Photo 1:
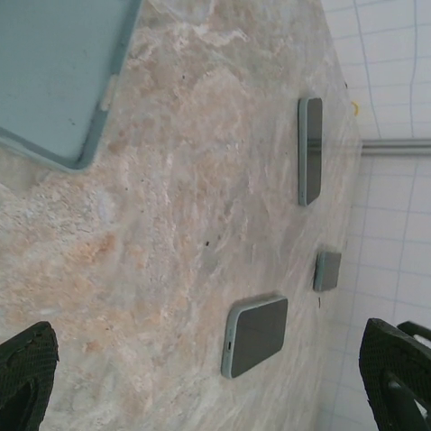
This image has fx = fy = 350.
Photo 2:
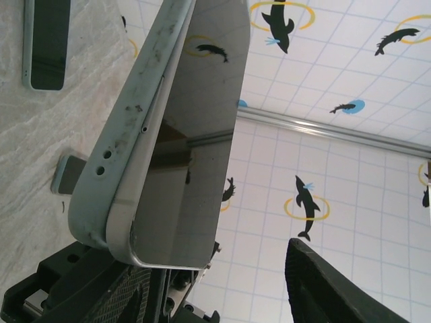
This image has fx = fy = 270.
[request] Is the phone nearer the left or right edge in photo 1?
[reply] right
